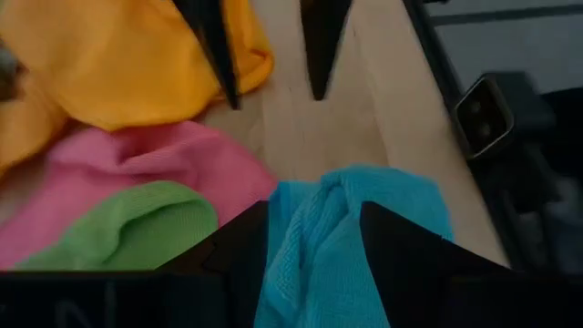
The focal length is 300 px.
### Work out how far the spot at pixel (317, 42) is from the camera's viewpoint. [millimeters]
149

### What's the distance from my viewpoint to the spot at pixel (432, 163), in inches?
8.6

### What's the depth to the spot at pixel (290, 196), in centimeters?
18.5

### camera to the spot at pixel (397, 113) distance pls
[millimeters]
239

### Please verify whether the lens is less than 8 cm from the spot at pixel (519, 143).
No.

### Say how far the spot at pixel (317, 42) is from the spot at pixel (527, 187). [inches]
6.0

